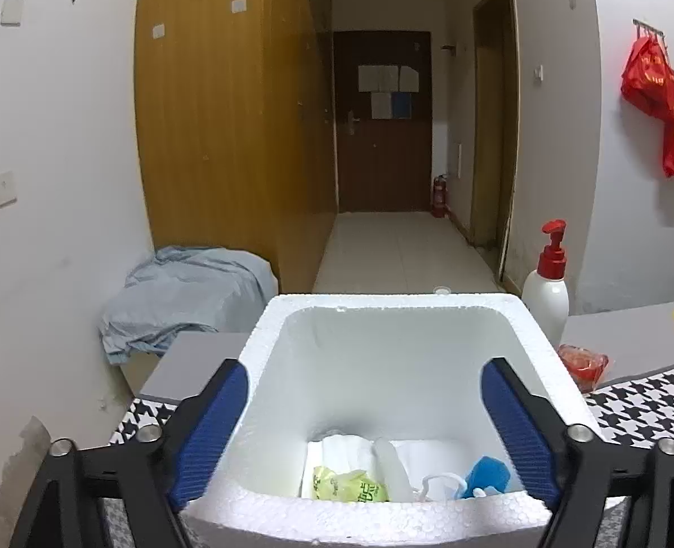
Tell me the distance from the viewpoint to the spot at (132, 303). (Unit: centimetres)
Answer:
109.1 cm.
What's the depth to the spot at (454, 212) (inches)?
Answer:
129.4 in.
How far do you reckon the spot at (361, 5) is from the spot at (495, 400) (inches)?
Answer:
159.2 in.
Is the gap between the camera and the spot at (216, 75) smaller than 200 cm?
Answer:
Yes.
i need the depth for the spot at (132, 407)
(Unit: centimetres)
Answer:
35.3 cm.
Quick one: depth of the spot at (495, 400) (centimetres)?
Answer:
9.7 cm.
